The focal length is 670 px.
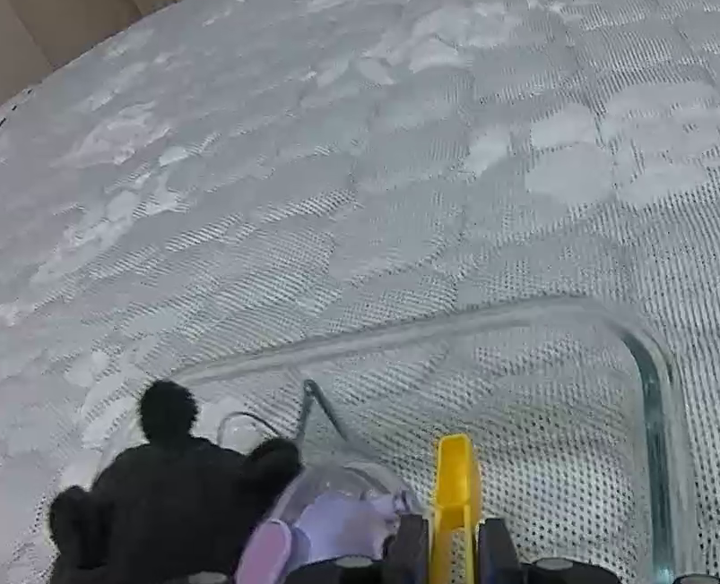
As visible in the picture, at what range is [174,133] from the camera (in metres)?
0.579

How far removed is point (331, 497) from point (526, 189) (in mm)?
198

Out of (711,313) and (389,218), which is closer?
(711,313)

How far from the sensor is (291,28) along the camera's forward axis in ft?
2.174

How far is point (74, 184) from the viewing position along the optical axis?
24.42 inches

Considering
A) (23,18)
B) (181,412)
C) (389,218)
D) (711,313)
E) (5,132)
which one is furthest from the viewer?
(23,18)

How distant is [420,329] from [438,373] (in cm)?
2.6

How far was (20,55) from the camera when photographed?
1552 mm

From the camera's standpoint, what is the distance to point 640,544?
16.9 cm

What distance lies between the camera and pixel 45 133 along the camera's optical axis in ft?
2.886

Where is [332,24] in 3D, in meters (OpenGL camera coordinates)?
(-0.032, 0.261, -0.615)

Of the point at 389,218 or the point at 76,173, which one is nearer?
the point at 389,218

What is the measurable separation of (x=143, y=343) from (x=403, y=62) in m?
0.273

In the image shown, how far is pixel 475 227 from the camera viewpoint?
30.0cm

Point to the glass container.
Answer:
(660,419)

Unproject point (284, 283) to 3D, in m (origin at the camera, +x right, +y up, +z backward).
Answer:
(-0.038, 0.005, -0.334)

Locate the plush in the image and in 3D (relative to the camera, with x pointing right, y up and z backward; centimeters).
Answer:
[158, 500], at (-5.6, -5.4, -16.9)

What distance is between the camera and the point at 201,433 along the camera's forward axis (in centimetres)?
28.2

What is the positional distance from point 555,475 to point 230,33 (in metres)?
0.719
